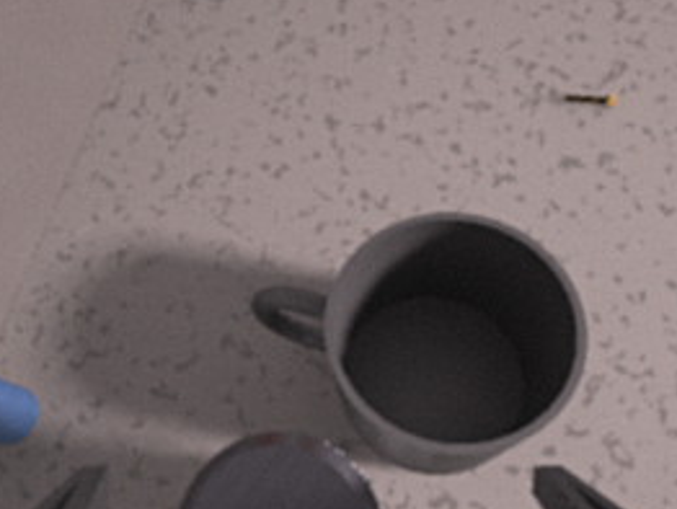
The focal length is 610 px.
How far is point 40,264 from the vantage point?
0.32m

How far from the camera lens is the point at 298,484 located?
0.14 m

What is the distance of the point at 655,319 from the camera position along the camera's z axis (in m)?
0.30

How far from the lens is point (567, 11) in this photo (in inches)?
14.66

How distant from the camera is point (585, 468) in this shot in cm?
27.0

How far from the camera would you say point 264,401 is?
28.7 centimetres

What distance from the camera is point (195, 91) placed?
1.204ft

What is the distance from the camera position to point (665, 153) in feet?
1.09
